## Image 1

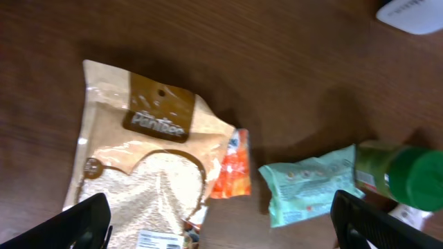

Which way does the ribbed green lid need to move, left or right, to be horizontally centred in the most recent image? left
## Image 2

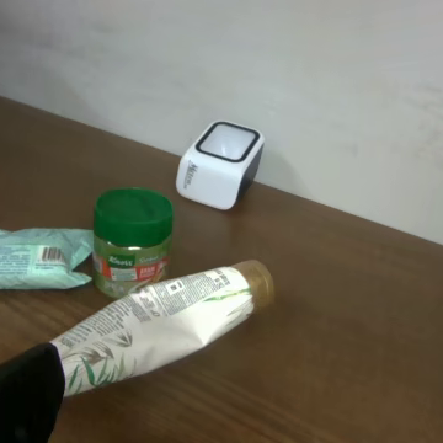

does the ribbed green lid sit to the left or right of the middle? left
